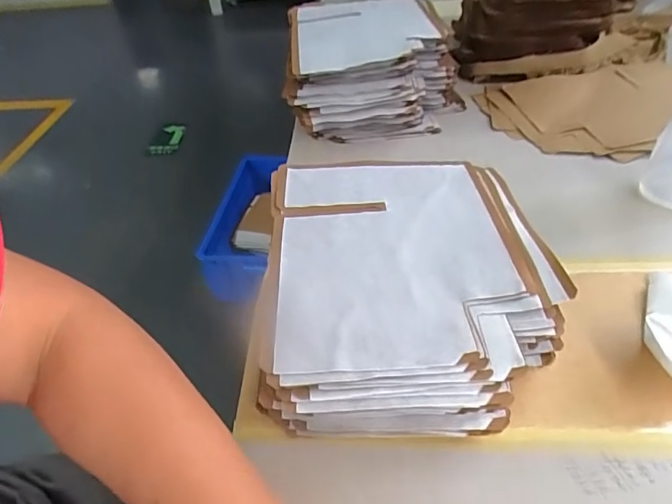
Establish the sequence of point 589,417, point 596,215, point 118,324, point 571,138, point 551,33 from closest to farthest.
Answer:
point 118,324 → point 589,417 → point 596,215 → point 571,138 → point 551,33

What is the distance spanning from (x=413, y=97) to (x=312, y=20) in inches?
8.56

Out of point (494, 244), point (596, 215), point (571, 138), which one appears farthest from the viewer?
point (571, 138)

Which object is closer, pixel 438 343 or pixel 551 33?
pixel 438 343

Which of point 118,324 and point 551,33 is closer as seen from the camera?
point 118,324

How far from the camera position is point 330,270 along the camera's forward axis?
1.269 ft

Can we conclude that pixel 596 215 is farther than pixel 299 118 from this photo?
No

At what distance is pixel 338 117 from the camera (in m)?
0.609

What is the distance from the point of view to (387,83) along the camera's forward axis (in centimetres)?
59.5

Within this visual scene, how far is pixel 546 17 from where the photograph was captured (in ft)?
2.232

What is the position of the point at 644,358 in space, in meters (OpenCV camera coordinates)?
(0.238, 0.082, 0.387)

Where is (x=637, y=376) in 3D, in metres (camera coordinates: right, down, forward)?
(0.227, 0.094, 0.378)

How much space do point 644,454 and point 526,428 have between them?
0.239 feet

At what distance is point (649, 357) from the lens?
15.25 inches

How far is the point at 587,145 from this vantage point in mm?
596

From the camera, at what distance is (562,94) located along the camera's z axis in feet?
2.223

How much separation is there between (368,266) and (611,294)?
0.718 ft

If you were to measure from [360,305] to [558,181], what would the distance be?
334 mm

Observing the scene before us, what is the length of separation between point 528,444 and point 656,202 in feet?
1.070

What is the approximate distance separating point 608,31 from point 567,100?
16.1 cm

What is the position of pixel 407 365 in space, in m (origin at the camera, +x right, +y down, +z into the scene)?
(0.046, 0.072, 0.316)

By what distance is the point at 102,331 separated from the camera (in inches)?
11.44

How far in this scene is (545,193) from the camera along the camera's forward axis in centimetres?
54.5
